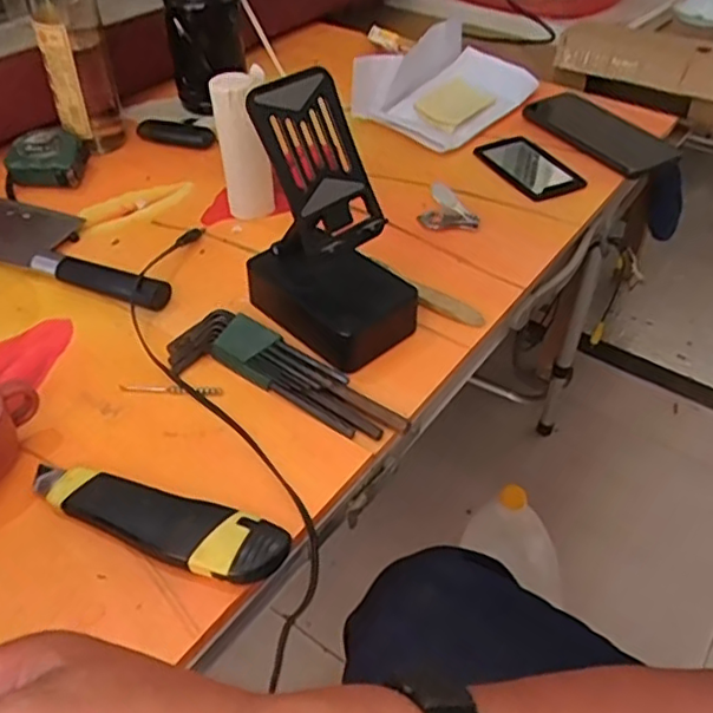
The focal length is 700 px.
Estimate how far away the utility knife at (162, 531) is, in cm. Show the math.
Opposite edges: (33, 485), (288, 556)
Physical size parallel to the image plane ≈ 15.1 cm
Apparent size = √((288 − 33)² + (556 − 485)²) = 265 px
Distance = focal length × physical size / apparent size = 700 × 15.1 / 265 = 39.9 cm
